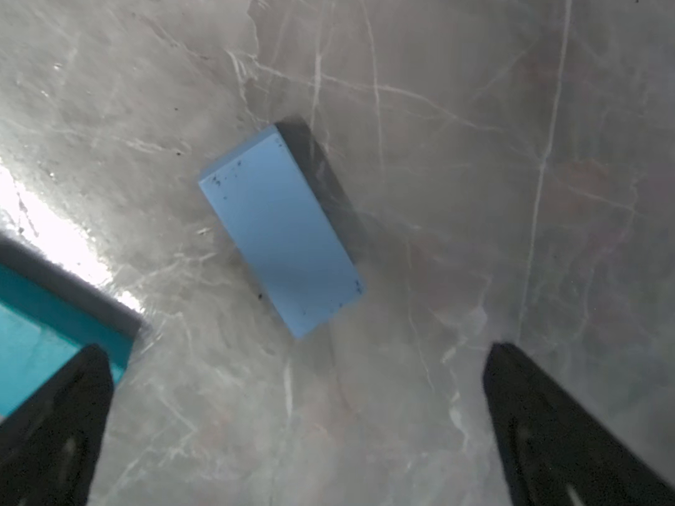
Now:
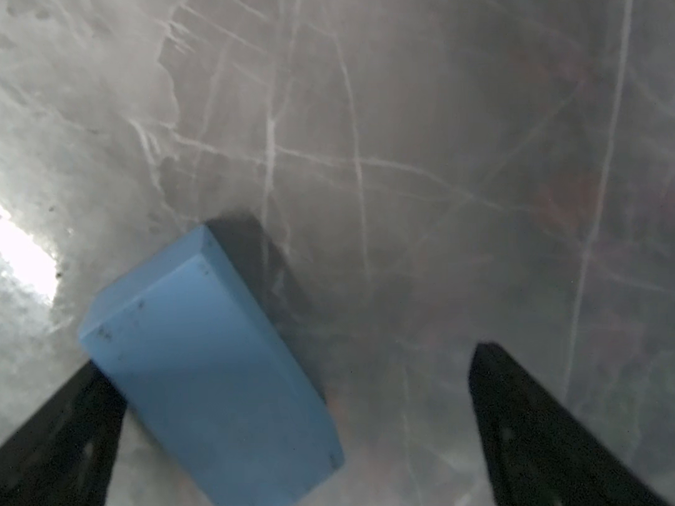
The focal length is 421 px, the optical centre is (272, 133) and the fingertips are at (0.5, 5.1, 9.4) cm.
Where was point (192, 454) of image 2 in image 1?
[266, 270]
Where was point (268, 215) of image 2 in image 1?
[314, 122]
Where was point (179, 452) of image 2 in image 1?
[257, 271]
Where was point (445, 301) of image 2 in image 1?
[437, 194]
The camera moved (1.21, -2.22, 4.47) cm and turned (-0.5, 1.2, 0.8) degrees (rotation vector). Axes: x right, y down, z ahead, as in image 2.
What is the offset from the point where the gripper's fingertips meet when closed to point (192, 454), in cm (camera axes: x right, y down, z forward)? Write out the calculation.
In image 1: (266, 270)
Lens distortion: small
Without the rotation = (266, 270) rotated by (0.5, -1.2, -0.8) degrees = (259, 266)
Parallax in y = 266 - 454 = -188 px
Pixels from centre = 266 - 133 = 133 px
Depth = (focal length · move down - pixels from centre · move ahead) / parallax = (421 · (-2.22) - 133 · 4.47) / (-188) = (-934.62 - 594.51) / (-188) = -1529.13 / (-188) = 8.1 cm
Right of the camera ≈ -1.6 cm
Down from the camera ≈ 5.8 cm
From the fingertips = (right, down, depth) - fingertips = (-1.6, 5.8, 8.1) - (0.5, 5.1, 9.4) = (-2.1, 0.7, -1.3) cm
Between the fingers? maybe
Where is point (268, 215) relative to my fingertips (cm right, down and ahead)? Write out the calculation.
In image 1: (314, 122)
Lens distortion: small
Without the rotation = (314, 122) rotated by (0.5, -1.2, -0.8) degrees = (305, 118)
Parallax in y = 118 - 215 = -97 px
Pixels from centre = 118 - 133 = -15 px
Depth = (focal length · move down - pixels from centre · move ahead) / parallax = (421 · (-2.22) - (-15) · 4.47) / (-97) = (-934.62 - (-67.05)) / (-97) = -867.57 / (-97) = 8.9 cm
Right of the camera = (x - centre x) · depth / focal length = (268 - 272) · 8.9 / 421 = -0.1 cm
Down from the camera = (y - centre y) · depth / focal length = (215 - 133) · 8.9 / 421 = 1.7 cm
From the fingertips = (right, down, depth) - fingertips = (-0.1, 1.7, 8.9) - (0.5, 5.1, 9.4) = (-0.6, -3.4, -0.5) cm
Between the fingers? no
